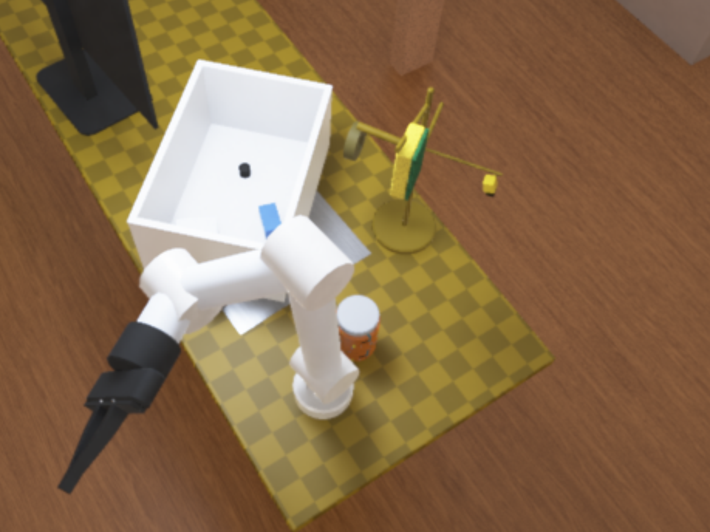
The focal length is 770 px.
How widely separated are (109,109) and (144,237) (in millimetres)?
433

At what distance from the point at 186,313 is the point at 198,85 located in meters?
0.642

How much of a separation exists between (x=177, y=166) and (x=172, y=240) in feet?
0.661

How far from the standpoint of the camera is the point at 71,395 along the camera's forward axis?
210.6 centimetres

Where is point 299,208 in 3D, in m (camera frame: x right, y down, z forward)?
(-0.097, -0.102, 1.353)

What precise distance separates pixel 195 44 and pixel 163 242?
24.33 inches

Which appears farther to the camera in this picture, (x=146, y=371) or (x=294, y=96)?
(x=294, y=96)

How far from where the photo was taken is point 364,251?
4.823 feet

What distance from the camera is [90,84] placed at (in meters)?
1.583

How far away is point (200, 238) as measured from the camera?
1.273 metres

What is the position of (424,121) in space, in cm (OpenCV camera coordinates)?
(11.1, -23.1, 122.8)

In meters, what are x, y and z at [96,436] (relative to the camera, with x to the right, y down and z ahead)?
(-0.295, 0.195, 0.892)

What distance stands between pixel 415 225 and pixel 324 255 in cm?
64.2

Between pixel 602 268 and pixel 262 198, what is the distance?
4.307ft

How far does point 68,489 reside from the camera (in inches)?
34.66

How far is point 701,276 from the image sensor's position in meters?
2.413

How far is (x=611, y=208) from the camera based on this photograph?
2.528 m

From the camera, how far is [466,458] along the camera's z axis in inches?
81.79

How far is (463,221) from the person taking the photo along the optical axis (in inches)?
97.12
